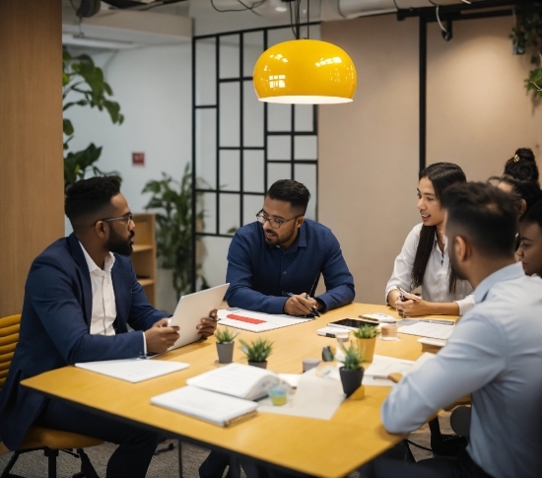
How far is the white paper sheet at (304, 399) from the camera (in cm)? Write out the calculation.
Endpoints: (258, 402), (336, 411)
Physical size ~ 24.1 cm
Apparent size = sqrt((336 - 258)**2 + (411 - 402)**2) = 79 px
Focal length ~ 750 px
Depth = focal length * physical size / apparent size = 750 * 24.1 / 79 = 228.8 cm
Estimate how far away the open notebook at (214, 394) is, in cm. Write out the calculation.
Endpoints: (150, 402), (279, 379)
Physical size ~ 39.7 cm
Apparent size = sqrt((279 - 150)**2 + (402 - 379)**2) = 131 px
Depth = focal length * physical size / apparent size = 750 * 39.7 / 131 = 227.3 cm
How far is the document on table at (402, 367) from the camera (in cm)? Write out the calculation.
Endpoints: (363, 383), (434, 355)
Physical size ~ 26.4 cm
Apparent size = sqrt((434 - 363)**2 + (383 - 355)**2) = 76 px
Depth = focal length * physical size / apparent size = 750 * 26.4 / 76 = 260.5 cm
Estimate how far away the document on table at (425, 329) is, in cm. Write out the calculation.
Endpoints: (398, 327), (451, 334)
Physical size ~ 22.8 cm
Apparent size = sqrt((451 - 398)**2 + (334 - 327)**2) = 53 px
Depth = focal length * physical size / apparent size = 750 * 22.8 / 53 = 322.6 cm
